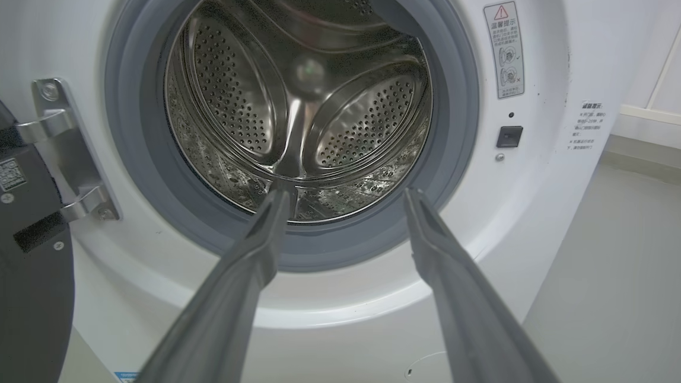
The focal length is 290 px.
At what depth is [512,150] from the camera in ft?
0.937

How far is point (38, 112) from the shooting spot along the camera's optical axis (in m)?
0.242

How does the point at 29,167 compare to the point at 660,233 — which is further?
the point at 660,233

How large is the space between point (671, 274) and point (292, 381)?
1.008 metres

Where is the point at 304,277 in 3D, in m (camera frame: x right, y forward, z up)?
(-0.044, 0.366, -0.107)

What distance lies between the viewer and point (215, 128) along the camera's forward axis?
2.128ft

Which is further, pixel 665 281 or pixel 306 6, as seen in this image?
pixel 665 281

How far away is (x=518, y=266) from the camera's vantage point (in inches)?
13.74

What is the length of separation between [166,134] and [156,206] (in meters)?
0.078

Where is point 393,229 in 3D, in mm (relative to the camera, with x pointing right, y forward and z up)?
(61, 332, -43)

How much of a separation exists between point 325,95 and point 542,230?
1.576 ft

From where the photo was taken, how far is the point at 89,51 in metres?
0.226

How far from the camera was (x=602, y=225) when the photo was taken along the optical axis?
0.894 meters

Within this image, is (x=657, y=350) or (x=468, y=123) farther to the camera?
(x=657, y=350)

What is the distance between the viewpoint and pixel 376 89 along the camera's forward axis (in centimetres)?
63.3

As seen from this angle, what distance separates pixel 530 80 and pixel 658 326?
75.7cm

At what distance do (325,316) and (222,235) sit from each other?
173 millimetres

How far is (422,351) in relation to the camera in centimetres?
43.7

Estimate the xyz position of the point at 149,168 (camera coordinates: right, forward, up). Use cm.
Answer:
(-18.3, 28.1, 2.2)

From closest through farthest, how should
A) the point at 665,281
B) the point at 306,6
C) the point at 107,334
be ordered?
1. the point at 107,334
2. the point at 306,6
3. the point at 665,281

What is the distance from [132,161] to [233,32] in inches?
15.78

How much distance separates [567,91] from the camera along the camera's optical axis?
9.34 inches

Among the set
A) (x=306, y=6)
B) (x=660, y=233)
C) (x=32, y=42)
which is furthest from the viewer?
(x=660, y=233)
